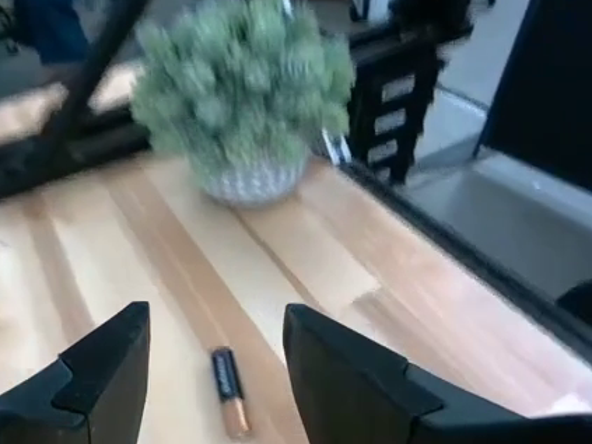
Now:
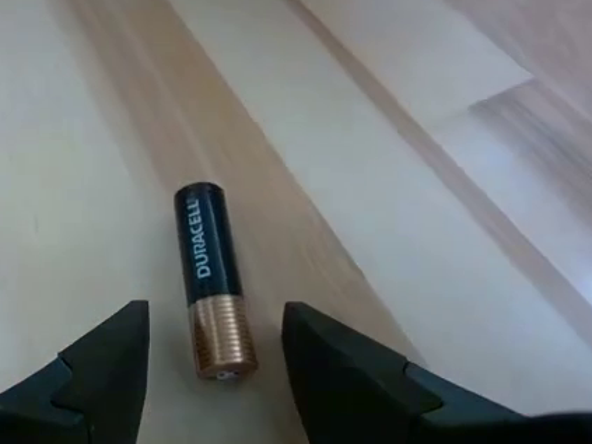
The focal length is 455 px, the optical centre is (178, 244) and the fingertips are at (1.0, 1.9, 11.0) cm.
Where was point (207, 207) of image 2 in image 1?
[226, 360]
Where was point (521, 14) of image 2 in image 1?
[377, 252]
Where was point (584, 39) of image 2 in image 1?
[406, 266]
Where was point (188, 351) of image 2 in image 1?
[219, 428]
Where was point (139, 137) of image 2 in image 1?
[188, 322]
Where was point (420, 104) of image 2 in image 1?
[326, 300]
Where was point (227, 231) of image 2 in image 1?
[236, 370]
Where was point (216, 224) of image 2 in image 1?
[231, 367]
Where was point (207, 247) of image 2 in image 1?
[227, 378]
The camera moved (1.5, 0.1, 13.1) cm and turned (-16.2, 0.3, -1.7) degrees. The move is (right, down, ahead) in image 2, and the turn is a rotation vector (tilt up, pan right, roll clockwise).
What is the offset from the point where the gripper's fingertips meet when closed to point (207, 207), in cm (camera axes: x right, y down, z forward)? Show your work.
Match in image 1: (226, 360)
Lens distortion: small
Without the rotation = (226, 360) rotated by (16.2, -0.3, 1.7) degrees = (221, 230)
Disparity in y = 230 − 207 = 23 px
Pixels from centre = 230 − 244 = -14 px
Depth = (focal length × move down − pixels from centre × move ahead) / disparity = (455 × 0.1 − (-14) × 13.1) / 23 = (45.5 − (-183.4)) / 23 = 228.9 / 23 = 10.0 cm
Right of the camera = (x − centre x) × depth / focal length = (207 − 178) × 10.0 / 455 = 0.6 cm
Down from the camera = (y − centre y) × depth / focal length = (207 − 244) × 10.0 / 455 = -0.8 cm
From the fingertips = (right, down, depth) − fingertips = (0.6, -0.8, 10.0) − (1.0, 1.9, 11.0) = (-0.4, -2.7, -1.0) cm
Is that point where the fingertips would close? no
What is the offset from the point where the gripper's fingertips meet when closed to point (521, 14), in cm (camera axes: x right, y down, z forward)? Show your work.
Match in image 1: (377, 252)
Lens distortion: small
Without the rotation = (377, 252) rotated by (16.2, -0.3, 1.7) degrees = (383, 127)
Disparity in x = 383 − 521 = -138 px
Pixels from centre = 383 − 178 = 205 px
Depth = (focal length × move right − pixels from centre × move ahead) / disparity = (455 × 1.5 − 205 × 13.1) / (-138) = (682.5 − 2685.5) / (-138) = -2003 / (-138) = 14.5 cm
Right of the camera ≈ 11.1 cm
Down from the camera ≈ -7.4 cm
From the fingertips = (right, down, depth) − fingertips = (11.1, -7.4, 14.5) − (1.0, 1.9, 11.0) = (10.1, -9.3, 3.5) cm
Is that point where the fingertips would close? no
